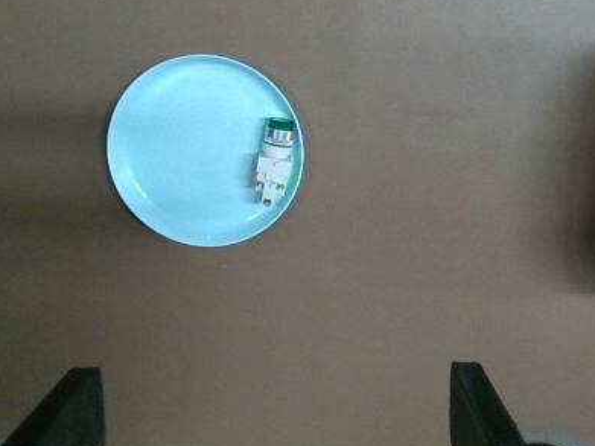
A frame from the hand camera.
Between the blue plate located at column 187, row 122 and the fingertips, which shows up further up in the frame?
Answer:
the blue plate located at column 187, row 122
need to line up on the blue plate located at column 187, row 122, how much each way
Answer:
4.5 inches left / 2.3 inches up
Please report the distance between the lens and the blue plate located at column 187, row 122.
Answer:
around 22.2 inches
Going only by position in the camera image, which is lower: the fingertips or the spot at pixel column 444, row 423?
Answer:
the spot at pixel column 444, row 423
